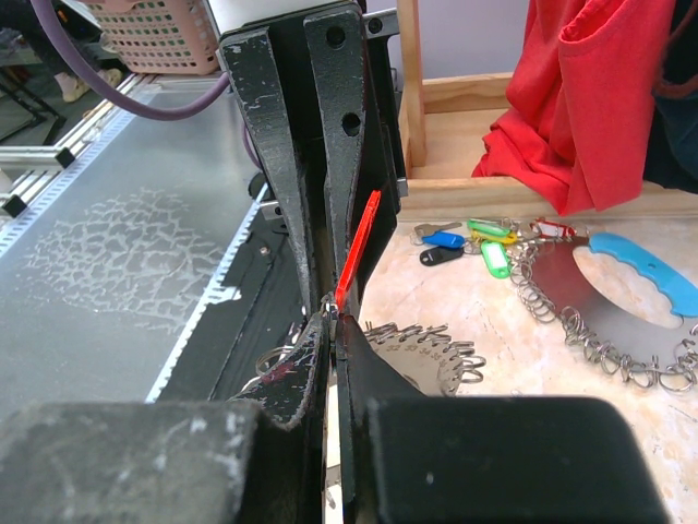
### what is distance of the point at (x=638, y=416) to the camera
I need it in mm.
Roughly 327 millimeters from the viewpoint.

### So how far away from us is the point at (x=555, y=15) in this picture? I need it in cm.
It's about 39.0 centimeters away.

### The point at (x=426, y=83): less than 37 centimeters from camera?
Nope.

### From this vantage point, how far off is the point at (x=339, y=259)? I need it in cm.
The depth is 16.4 centimeters.

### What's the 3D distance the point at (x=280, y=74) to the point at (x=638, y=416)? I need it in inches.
I get 13.9 inches.

